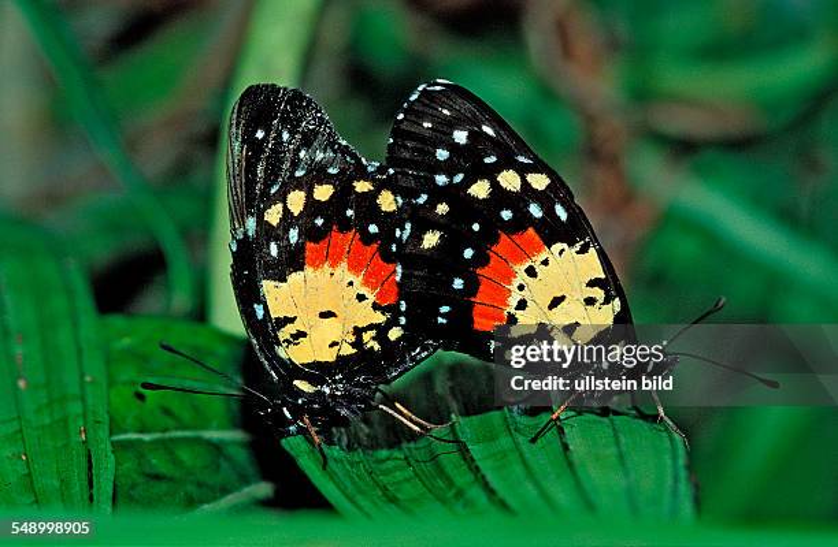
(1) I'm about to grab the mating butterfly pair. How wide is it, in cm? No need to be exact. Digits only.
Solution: 3
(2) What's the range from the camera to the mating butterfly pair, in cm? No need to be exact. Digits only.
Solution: 13
